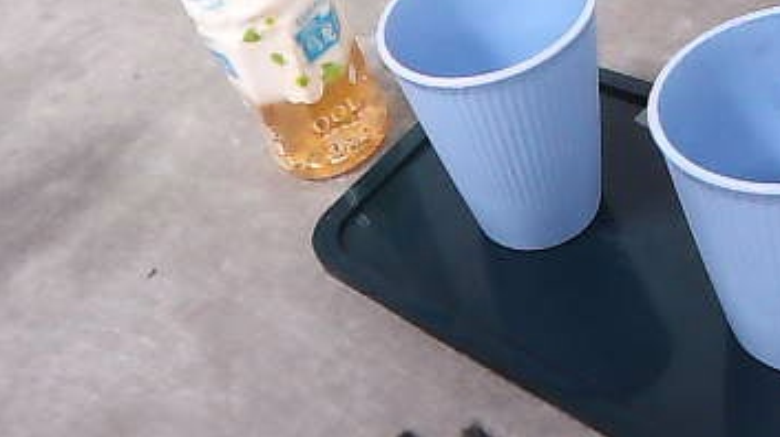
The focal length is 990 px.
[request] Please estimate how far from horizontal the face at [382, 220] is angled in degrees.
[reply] 0°
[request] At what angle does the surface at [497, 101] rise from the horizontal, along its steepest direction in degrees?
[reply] 84°
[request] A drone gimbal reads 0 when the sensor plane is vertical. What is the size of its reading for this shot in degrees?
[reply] 43°
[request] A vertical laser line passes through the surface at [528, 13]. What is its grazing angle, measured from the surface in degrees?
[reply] 19°
